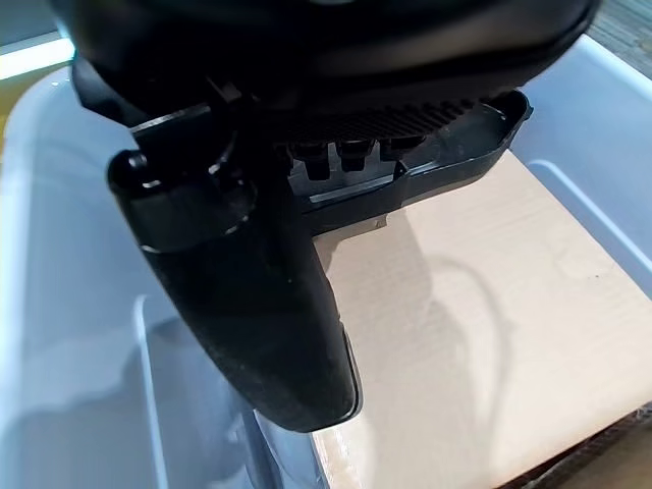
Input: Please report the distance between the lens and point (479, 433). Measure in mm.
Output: Around 194 millimeters
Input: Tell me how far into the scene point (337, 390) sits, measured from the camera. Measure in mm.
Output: Around 95 millimeters
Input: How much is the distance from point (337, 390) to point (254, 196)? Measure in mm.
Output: Around 66 millimeters
